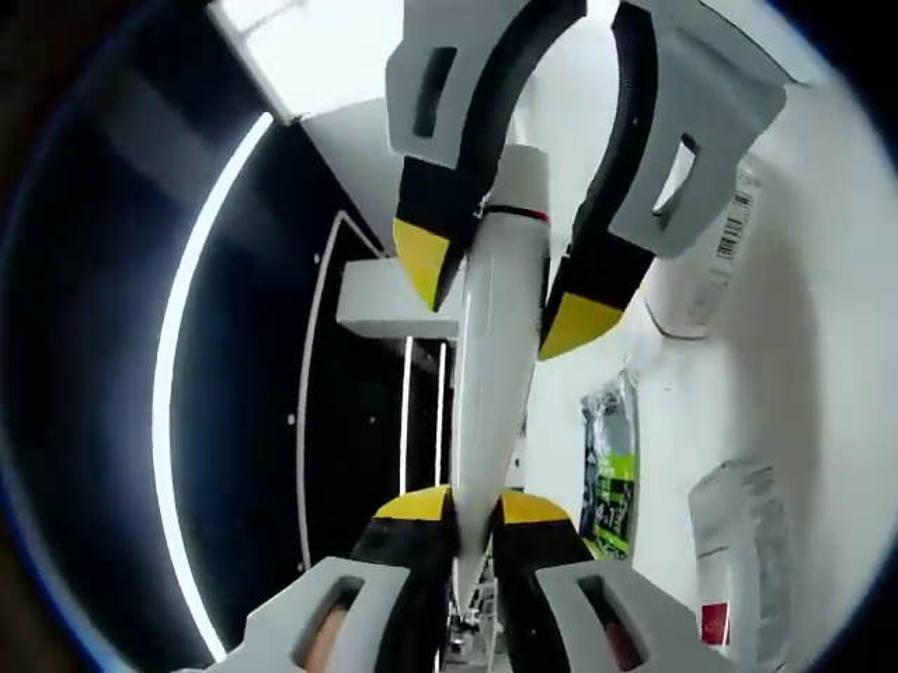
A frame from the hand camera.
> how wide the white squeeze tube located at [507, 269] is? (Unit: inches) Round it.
Best guess: 1 inch.
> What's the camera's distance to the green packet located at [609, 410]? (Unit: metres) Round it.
The depth is 0.23 metres.
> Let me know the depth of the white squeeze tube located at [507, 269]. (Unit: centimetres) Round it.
Around 9 centimetres.
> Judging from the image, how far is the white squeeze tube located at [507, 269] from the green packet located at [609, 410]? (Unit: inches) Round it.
Somewhere around 8 inches.
